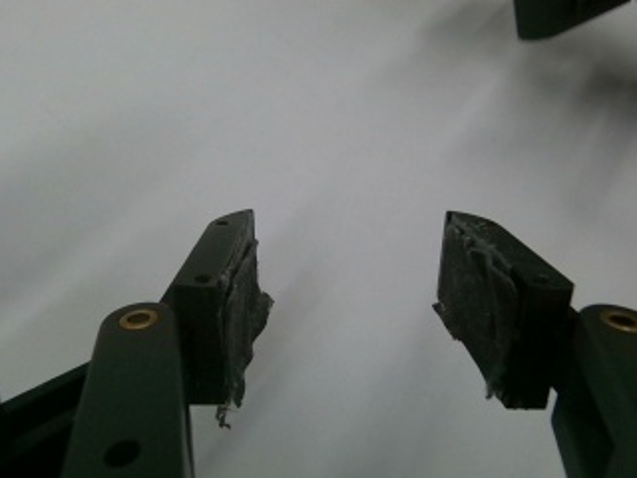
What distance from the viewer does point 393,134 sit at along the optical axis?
0.676 ft

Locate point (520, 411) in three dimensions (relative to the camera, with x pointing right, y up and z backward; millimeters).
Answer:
(71, -61, -154)

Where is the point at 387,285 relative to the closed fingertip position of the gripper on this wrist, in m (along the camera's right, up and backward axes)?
(0.019, -0.016, -0.053)

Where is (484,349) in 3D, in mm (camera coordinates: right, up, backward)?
(33, -22, -87)

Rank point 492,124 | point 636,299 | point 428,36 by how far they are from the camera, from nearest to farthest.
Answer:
point 636,299, point 492,124, point 428,36

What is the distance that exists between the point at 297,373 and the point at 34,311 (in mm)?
83

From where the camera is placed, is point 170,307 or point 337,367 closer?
point 170,307

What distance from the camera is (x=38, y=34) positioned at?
7.13 inches

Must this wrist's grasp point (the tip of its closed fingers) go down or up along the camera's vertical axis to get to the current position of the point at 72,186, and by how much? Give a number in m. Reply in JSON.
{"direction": "up", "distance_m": 0.021}

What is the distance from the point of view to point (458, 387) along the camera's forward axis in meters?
0.152

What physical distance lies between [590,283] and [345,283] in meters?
0.114

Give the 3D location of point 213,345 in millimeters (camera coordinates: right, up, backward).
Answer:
(-18, -19, -75)

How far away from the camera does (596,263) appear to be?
7.83 inches

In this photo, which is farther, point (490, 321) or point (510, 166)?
point (510, 166)

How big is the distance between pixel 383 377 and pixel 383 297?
29mm

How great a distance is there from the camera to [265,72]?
205mm

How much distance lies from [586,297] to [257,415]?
0.148 m

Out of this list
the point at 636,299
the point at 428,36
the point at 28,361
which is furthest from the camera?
the point at 428,36

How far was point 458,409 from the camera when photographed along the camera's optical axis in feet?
0.487

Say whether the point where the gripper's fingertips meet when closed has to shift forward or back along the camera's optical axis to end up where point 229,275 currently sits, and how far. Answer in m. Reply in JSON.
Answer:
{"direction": "back", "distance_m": 0.031}

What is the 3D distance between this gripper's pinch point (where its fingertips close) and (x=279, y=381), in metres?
0.054

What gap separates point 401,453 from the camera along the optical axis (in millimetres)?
137

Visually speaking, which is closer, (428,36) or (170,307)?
(170,307)

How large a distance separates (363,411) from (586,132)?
20.9cm

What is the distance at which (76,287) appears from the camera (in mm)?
135

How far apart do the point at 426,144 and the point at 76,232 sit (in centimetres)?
15.5

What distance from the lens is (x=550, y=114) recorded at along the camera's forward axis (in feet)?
0.810
